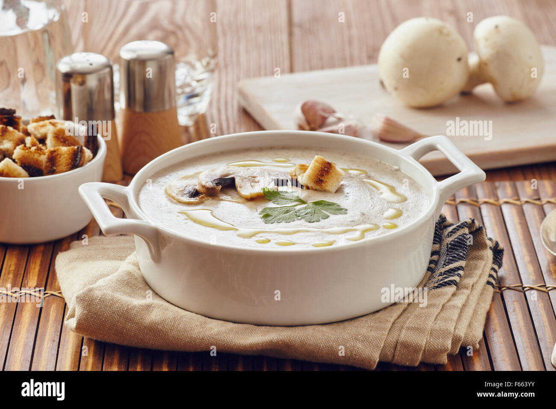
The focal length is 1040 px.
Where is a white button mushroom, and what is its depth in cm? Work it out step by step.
Location: (424, 62)
Edge pixels: (379, 54), (467, 70)
Size in pixels = sqrt((467 - 379)^2 + (70 - 54)^2) = 89 px
Actual size: about 7.1 cm
Depth = focal length * actual size / size in pixels = 1040 * 7.1 / 89 = 83.0 cm
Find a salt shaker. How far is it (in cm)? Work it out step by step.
Location: (147, 103)
Edge pixels: (136, 172), (148, 40)
Size in pixels = sqrt((148 - 136)^2 + (172 - 40)^2) = 133 px
Actual size: about 9.5 cm
Depth = focal length * actual size / size in pixels = 1040 * 9.5 / 133 = 74.3 cm
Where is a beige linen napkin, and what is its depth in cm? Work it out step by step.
Location: (342, 342)
Edge pixels: (69, 309), (486, 309)
Size in pixels = 486 - 69 = 417 px
Actual size: about 21.9 cm
Depth = focal length * actual size / size in pixels = 1040 * 21.9 / 417 = 54.6 cm
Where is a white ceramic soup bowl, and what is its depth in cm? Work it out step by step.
Location: (282, 267)
Edge pixels: (107, 233), (482, 178)
Size in pixels = sqrt((482 - 107)^2 + (233 - 178)^2) = 379 px
Actual size: about 19.7 cm
Depth = focal length * actual size / size in pixels = 1040 * 19.7 / 379 = 54.1 cm
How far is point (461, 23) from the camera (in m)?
1.08
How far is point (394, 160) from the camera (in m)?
0.63
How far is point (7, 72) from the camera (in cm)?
77.6
